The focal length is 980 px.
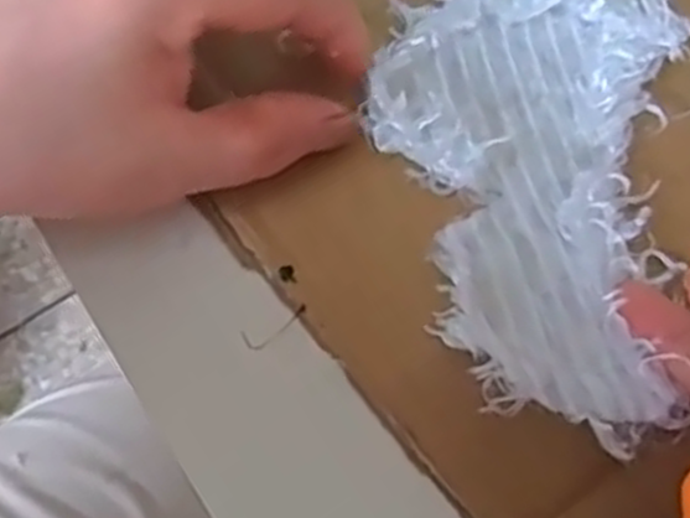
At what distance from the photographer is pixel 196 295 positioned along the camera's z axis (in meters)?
0.530

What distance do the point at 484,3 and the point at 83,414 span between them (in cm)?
28.0

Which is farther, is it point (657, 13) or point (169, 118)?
point (657, 13)

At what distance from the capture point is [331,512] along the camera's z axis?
514mm

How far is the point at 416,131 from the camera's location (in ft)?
0.865

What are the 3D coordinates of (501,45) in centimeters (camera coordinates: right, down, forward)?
(4.5, -6.2, 28.1)

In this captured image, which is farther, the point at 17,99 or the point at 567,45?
the point at 567,45

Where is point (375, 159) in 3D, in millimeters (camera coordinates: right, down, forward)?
(9, -27, 269)

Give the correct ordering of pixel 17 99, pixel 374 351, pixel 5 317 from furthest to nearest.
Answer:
pixel 5 317 → pixel 374 351 → pixel 17 99

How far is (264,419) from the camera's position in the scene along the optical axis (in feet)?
1.733

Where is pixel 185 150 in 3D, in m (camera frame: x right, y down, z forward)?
(-0.038, -0.026, 0.238)

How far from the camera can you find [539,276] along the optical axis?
0.817ft

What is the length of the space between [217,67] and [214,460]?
291mm

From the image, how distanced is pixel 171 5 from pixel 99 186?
1.89 inches

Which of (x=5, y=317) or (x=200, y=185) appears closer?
(x=200, y=185)

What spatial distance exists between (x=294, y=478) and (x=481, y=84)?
30.2 centimetres

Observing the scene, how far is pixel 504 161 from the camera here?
261 mm

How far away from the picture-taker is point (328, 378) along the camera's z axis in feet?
1.733

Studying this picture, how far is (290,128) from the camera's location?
25.2 cm

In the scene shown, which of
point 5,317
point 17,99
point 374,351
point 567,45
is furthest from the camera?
point 5,317

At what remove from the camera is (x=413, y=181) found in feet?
0.866

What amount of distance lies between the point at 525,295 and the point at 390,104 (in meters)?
0.066

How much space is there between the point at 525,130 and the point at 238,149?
0.262 feet
